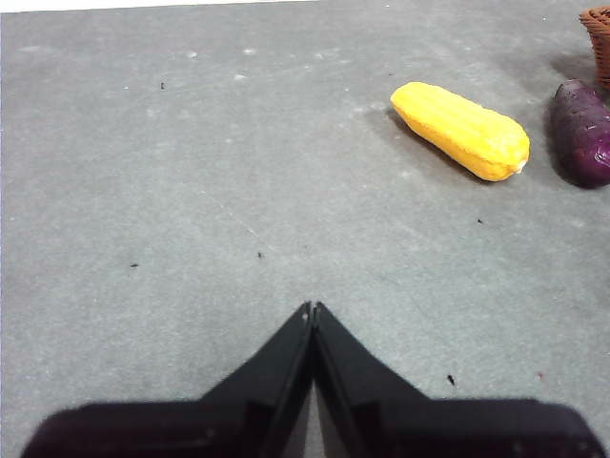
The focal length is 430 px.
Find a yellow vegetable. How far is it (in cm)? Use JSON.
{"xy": [477, 135], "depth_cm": 30.4}
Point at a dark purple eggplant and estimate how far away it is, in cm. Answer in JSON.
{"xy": [579, 114], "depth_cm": 33.4}
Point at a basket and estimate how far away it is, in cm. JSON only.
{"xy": [596, 18], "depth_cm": 41.1}
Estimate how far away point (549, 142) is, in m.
0.36
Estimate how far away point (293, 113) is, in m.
0.39
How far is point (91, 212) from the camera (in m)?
0.28
